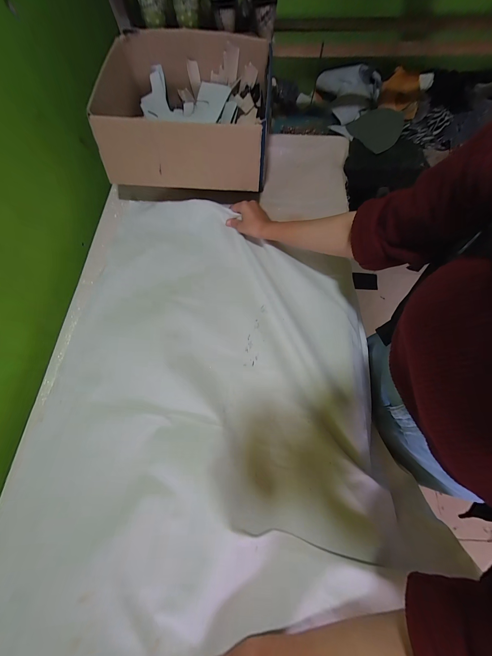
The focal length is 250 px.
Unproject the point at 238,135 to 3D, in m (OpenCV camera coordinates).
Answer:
(-0.015, -0.374, 0.469)

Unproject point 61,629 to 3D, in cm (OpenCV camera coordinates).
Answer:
(-25.0, 40.9, 34.6)

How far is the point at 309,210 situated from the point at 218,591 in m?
0.749

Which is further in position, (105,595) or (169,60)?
(169,60)

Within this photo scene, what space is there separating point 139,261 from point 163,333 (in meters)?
0.198

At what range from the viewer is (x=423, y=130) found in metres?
0.800

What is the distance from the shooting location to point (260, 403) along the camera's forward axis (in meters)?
0.446

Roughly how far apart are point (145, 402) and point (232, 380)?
169 mm

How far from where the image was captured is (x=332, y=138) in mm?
658

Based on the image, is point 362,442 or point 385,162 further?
point 385,162

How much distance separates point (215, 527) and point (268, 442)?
0.141m

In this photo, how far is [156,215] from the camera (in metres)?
0.597

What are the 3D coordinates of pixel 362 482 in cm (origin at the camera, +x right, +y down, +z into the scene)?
(18.2, 24.0, 38.6)

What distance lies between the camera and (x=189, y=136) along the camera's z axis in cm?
48.3

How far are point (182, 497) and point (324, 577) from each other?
0.754 ft

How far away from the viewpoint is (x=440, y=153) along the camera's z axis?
791mm

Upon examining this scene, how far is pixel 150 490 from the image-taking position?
0.408 m

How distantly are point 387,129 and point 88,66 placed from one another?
1.350 meters

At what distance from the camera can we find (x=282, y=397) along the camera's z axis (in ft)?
1.475

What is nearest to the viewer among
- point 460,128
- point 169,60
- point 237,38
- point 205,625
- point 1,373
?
point 205,625

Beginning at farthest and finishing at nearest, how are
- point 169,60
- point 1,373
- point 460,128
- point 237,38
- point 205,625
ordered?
point 460,128, point 169,60, point 237,38, point 1,373, point 205,625

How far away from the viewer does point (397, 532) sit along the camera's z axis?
1.353 feet

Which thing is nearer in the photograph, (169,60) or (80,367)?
(80,367)
